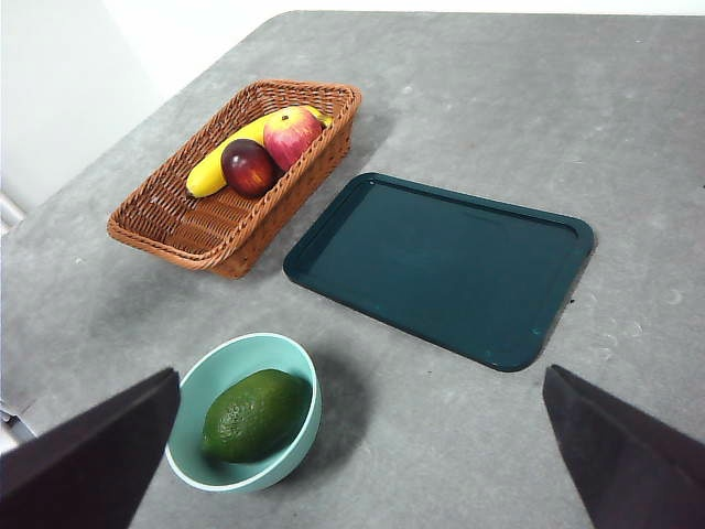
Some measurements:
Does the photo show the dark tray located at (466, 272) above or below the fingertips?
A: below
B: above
B: above
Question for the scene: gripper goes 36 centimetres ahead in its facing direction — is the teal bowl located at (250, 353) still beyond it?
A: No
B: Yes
A: No
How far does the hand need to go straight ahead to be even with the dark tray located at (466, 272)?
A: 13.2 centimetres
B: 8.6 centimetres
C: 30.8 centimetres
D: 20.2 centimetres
C: 30.8 centimetres
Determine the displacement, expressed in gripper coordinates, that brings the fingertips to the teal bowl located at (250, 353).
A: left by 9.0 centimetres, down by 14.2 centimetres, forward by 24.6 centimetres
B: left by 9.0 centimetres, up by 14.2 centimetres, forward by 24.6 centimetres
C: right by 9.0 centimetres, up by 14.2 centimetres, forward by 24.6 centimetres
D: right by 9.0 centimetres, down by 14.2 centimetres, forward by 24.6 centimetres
A: left by 9.0 centimetres, down by 14.2 centimetres, forward by 24.6 centimetres
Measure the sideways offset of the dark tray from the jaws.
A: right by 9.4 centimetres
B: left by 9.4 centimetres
A: right by 9.4 centimetres
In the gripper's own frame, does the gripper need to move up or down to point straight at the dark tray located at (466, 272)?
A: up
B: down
B: down
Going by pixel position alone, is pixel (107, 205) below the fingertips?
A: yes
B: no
B: no
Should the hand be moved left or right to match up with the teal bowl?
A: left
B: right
A: left
